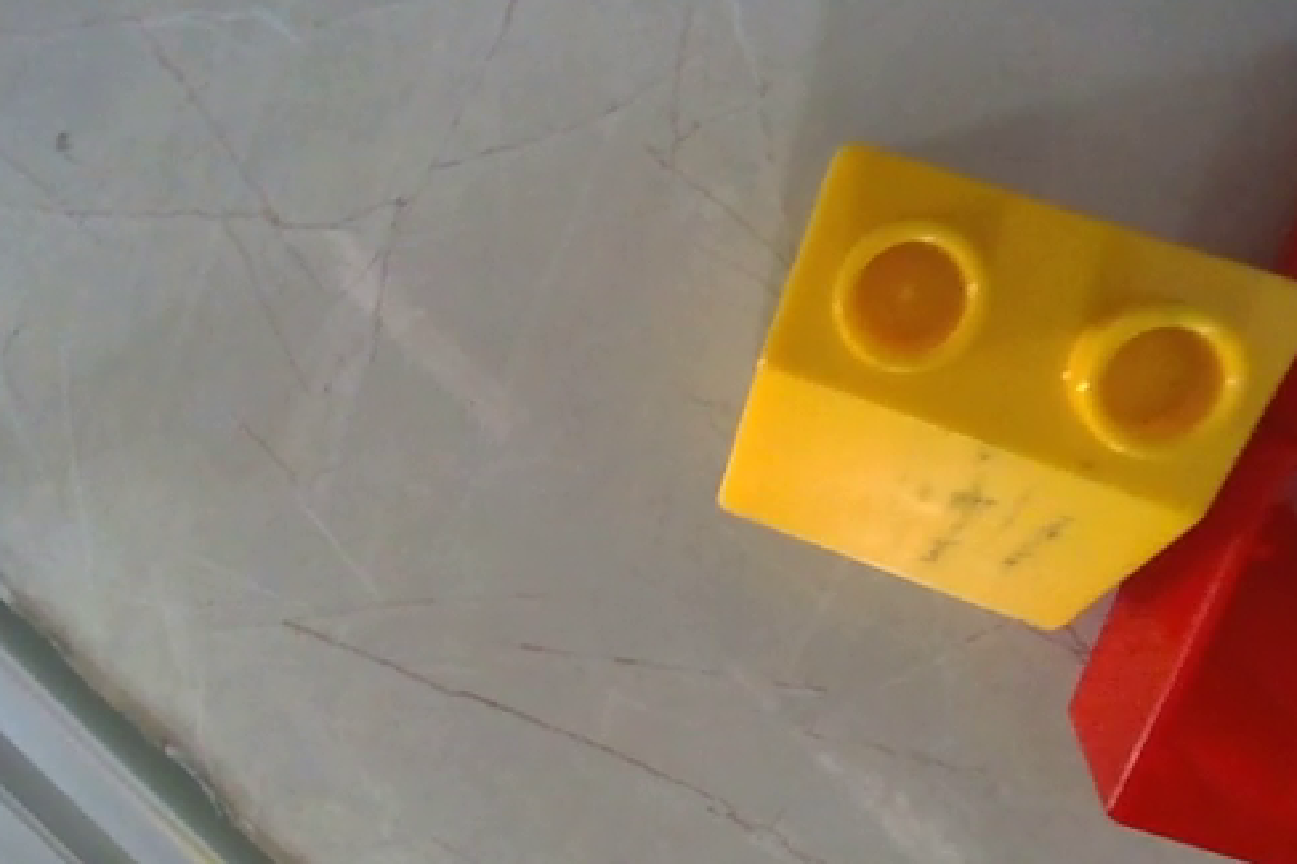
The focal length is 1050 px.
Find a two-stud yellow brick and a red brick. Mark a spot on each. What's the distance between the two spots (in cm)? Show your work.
Two-stud yellow brick: at (1013, 381), depth: about 6.7 cm
Red brick: at (1293, 615), depth: about 7.5 cm
Gap across the image: about 2.8 cm
Depth gap = 7.5 - 6.7 = 0.8 cm
Total distance = sqrt(gap across the image^2 + depth gap^2) = sqrt(2.8^2 + 0.8^2) = 2.9 cm
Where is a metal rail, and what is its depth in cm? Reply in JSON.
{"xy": [3, 721], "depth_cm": 14.1}
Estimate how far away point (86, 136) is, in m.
0.112
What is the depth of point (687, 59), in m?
0.094
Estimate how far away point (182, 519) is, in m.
0.125
